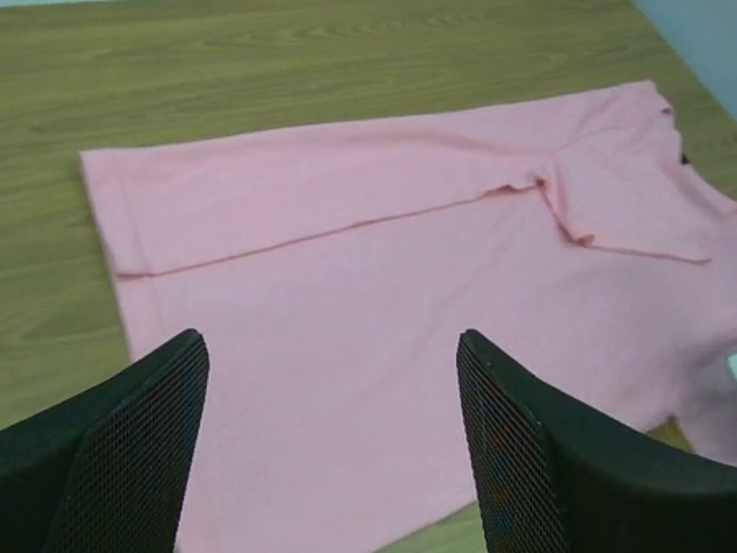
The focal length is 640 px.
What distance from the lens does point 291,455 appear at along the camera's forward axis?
1.361 ft

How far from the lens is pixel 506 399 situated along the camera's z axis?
0.106 m

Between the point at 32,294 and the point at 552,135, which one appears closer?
the point at 32,294

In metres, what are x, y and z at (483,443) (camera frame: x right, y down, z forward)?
(0.022, 0.033, 0.126)

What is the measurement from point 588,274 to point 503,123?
17.8 cm

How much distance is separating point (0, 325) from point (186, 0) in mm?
364

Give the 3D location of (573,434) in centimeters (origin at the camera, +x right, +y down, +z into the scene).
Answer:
(2.8, 2.1, 8.8)

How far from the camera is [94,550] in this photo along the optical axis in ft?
0.287

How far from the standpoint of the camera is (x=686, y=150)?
0.716 meters

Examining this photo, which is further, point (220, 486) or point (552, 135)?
point (552, 135)

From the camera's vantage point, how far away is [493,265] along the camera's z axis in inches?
21.43

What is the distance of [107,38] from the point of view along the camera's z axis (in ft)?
1.809

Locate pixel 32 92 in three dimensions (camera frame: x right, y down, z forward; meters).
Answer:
(-0.267, -0.146, 0.499)

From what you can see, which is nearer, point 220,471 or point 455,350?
point 220,471

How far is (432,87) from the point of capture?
0.642 m

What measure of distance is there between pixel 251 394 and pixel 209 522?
8.4 cm

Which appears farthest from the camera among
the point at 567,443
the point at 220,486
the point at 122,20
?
the point at 122,20

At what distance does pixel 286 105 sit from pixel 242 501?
34.1 cm

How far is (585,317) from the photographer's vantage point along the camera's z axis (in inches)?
21.47

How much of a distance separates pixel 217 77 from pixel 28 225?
214mm

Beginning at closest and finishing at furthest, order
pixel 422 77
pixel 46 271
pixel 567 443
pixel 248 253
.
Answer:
pixel 567 443 → pixel 46 271 → pixel 248 253 → pixel 422 77

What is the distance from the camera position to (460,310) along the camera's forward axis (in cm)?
51.1

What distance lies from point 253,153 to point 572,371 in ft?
1.024
